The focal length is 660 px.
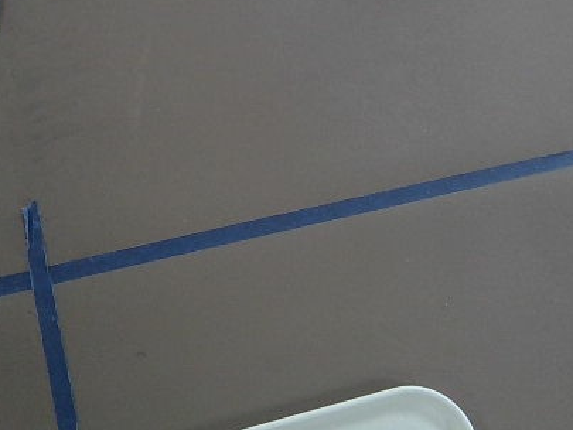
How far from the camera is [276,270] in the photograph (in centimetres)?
35.1

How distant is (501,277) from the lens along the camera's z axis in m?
0.368

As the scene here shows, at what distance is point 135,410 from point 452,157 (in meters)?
0.225

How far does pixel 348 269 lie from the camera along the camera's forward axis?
14.07 inches

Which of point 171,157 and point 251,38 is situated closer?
point 171,157

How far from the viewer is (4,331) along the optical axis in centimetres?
32.3

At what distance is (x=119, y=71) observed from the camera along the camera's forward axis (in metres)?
0.375

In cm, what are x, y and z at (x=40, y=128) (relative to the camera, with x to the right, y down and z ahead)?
(-13.3, -4.7, 35.8)

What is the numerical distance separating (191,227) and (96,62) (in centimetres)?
11.1

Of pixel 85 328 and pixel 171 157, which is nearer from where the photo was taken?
pixel 85 328

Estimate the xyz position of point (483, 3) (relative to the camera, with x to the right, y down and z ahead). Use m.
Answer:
(0.126, -0.135, 0.425)

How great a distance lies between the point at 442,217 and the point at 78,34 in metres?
0.232

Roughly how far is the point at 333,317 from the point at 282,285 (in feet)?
0.105

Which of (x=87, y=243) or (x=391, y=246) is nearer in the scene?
(x=87, y=243)

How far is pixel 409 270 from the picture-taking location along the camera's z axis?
36.2 centimetres

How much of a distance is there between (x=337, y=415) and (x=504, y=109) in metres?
0.210

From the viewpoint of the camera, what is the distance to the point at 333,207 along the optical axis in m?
0.368

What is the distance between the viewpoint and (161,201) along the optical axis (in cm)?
35.5

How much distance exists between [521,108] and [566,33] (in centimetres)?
6.7

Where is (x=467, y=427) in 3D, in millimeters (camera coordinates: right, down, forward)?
(91, 107, 328)

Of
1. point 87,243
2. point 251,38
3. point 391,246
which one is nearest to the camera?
point 87,243

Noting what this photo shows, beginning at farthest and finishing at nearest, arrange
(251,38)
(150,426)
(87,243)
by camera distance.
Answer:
(251,38) > (87,243) > (150,426)

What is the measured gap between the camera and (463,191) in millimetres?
382
